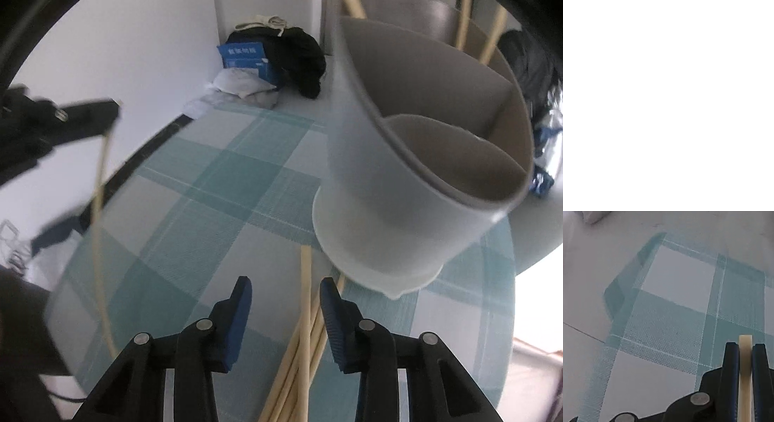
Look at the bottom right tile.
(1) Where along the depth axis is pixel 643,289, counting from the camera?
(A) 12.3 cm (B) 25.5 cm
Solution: B
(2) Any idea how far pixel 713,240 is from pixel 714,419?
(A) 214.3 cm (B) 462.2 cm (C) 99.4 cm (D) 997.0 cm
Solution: C
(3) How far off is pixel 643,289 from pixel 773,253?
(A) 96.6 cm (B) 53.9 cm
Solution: A
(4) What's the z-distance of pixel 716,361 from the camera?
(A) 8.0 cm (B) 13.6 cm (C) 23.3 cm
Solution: C
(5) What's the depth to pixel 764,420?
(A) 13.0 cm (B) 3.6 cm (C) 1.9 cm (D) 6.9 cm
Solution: D
